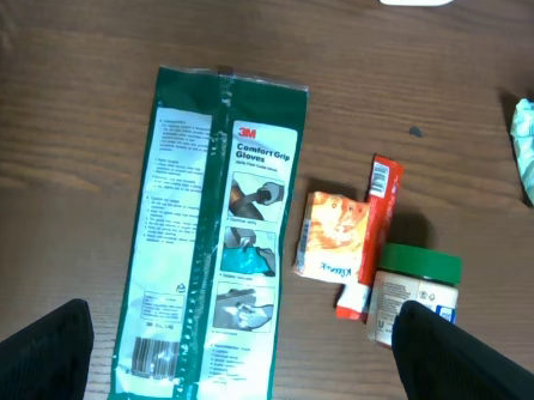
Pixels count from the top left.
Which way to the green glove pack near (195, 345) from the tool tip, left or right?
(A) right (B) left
(B)
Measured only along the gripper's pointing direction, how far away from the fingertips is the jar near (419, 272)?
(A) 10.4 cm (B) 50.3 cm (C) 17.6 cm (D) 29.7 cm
(C)
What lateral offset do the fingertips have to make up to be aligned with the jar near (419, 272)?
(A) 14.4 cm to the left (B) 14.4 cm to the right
(B)
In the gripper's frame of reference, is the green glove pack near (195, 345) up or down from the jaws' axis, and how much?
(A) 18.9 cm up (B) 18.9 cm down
(B)
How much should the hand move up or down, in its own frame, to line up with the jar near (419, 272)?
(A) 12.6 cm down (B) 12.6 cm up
(A)
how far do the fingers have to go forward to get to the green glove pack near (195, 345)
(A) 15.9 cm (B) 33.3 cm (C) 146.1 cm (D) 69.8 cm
(A)
